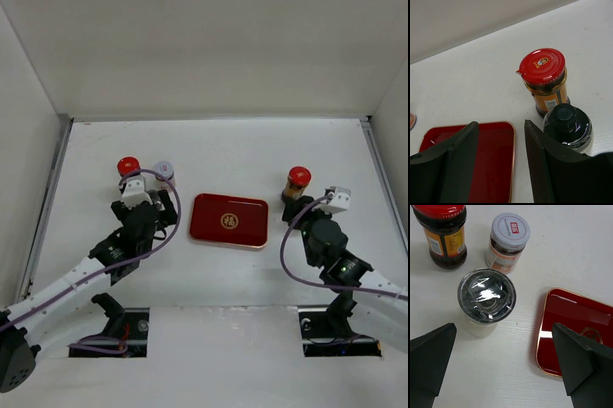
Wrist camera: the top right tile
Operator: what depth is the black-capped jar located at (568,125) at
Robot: 7.0 inches.
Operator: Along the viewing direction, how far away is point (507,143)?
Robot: 13.2 inches.
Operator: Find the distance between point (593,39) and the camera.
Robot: 16.1 inches.
